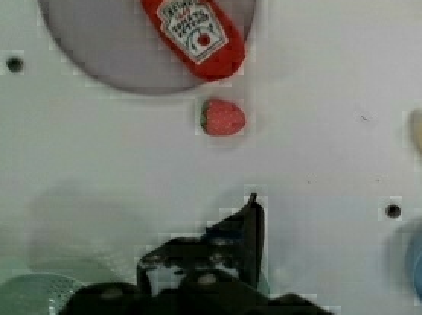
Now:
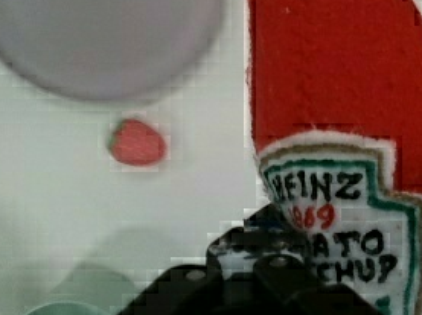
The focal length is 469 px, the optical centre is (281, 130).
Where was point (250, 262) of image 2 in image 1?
on the gripper
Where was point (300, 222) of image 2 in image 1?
moved
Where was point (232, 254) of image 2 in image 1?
on the gripper
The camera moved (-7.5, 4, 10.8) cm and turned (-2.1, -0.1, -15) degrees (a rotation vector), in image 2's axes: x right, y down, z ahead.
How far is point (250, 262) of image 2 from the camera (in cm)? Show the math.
Same point in image 1: it moves with the camera, so can't triangulate
Estimated depth ≈ 11.1 cm
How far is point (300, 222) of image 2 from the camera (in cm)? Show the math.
Same point in image 1: it moved, so can't triangulate
Estimated depth ≈ 12.5 cm
